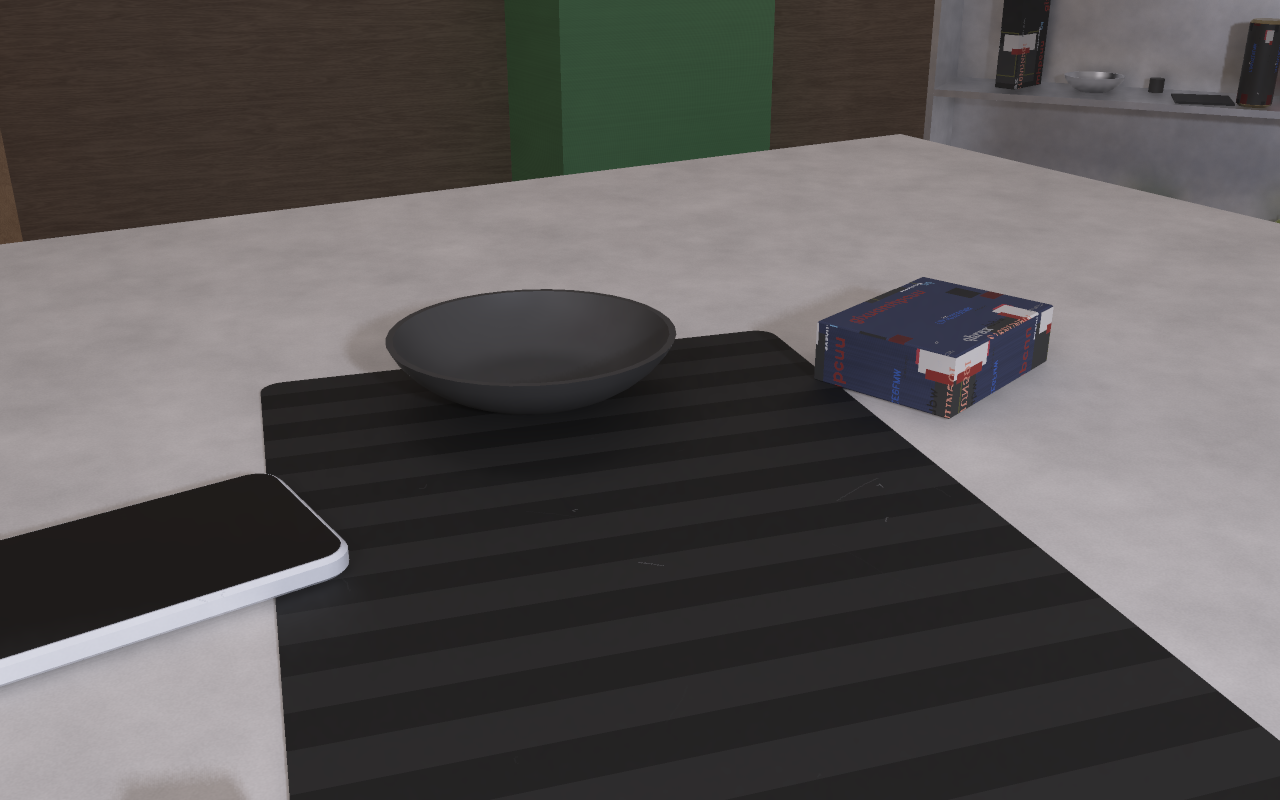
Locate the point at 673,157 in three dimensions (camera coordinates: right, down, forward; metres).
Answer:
(0.080, -0.582, 2.946)

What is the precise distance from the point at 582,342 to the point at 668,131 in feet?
7.971

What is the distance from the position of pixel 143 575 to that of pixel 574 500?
144mm

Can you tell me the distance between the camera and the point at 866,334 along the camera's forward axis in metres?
0.517

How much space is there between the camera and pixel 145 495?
44.4 cm

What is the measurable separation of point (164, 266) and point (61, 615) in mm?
403

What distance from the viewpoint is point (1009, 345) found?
527 millimetres

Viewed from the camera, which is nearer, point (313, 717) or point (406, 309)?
point (313, 717)

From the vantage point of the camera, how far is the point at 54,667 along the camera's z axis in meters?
0.341

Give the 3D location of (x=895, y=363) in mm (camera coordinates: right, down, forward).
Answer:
(106, -15, 511)

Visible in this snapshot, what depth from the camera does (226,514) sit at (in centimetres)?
41.0

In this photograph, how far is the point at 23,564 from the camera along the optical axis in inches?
14.97

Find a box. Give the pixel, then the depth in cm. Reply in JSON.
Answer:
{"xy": [933, 345], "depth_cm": 50.3}

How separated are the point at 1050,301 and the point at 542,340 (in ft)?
0.902

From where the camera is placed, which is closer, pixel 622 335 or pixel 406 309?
pixel 622 335

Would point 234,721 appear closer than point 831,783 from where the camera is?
No

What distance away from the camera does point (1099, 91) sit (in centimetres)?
210.6

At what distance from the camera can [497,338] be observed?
0.568 m
